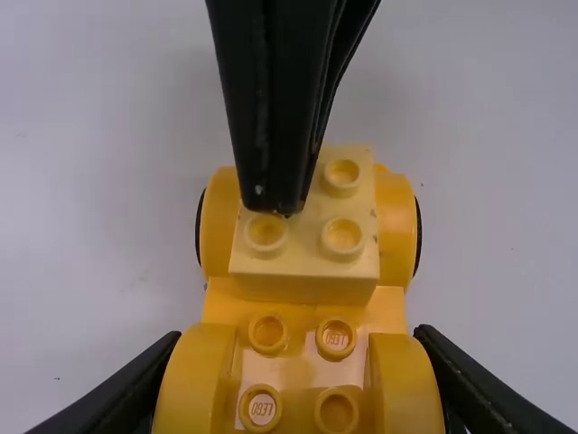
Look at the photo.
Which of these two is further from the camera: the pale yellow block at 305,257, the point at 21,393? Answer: The point at 21,393.
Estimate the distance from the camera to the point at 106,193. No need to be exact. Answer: 133mm.
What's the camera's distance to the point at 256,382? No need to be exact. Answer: 81mm.
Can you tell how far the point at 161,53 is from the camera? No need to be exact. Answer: 176mm.
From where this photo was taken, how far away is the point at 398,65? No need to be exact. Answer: 171mm.
